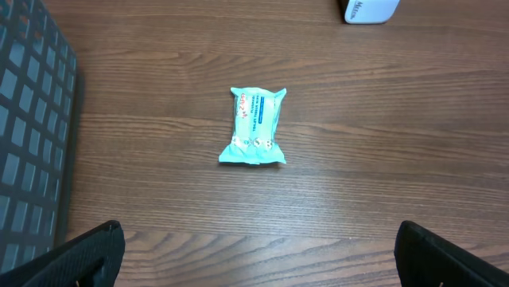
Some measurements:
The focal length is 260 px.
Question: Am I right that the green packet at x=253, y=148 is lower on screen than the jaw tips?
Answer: no

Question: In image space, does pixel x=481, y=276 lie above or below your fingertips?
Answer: below

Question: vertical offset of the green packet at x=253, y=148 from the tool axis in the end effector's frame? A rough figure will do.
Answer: 0.08 m down

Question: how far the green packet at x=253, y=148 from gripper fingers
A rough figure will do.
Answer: 0.25 m

